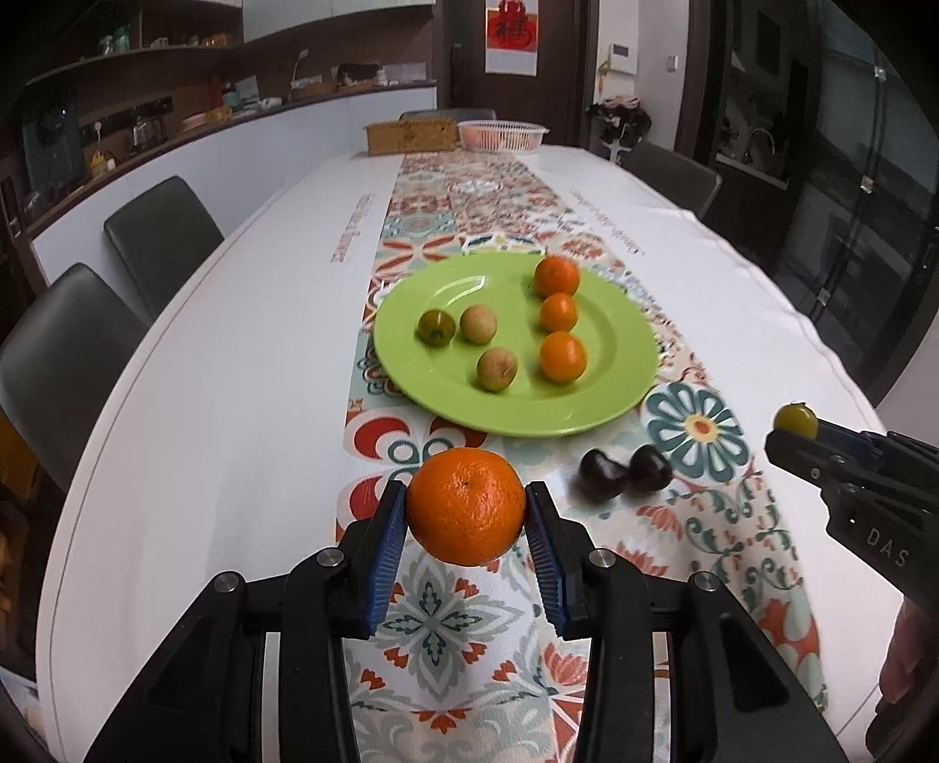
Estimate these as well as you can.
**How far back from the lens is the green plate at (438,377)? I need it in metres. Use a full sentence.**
The green plate at (438,377) has a depth from the camera of 0.24 metres.

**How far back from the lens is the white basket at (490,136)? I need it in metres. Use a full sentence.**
The white basket at (490,136) has a depth from the camera of 0.81 metres.

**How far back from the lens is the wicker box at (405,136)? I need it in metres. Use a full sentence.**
The wicker box at (405,136) has a depth from the camera of 0.81 metres.

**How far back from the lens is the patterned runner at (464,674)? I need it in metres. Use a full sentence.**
The patterned runner at (464,674) has a depth from the camera of 0.13 metres.

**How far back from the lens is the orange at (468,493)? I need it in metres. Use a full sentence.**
The orange at (468,493) has a depth from the camera of 0.10 metres.

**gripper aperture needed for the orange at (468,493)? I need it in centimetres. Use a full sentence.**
The orange at (468,493) has a width of 4 centimetres.

